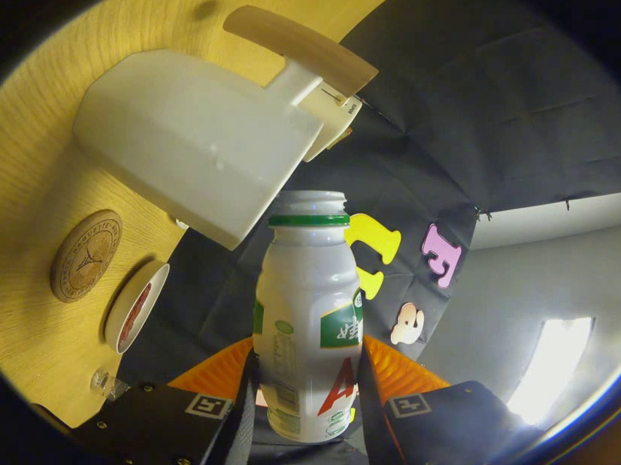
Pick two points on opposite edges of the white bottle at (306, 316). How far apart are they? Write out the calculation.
Real size: about 5.0 cm
Endpoints: (254, 314), (362, 320)
Size in pixels = sqrt((362 - 254)^2 + (320 - 314)^2) = 108 px
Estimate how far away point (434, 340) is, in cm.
227.6
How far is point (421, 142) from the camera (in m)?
1.319
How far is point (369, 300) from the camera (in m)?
1.063
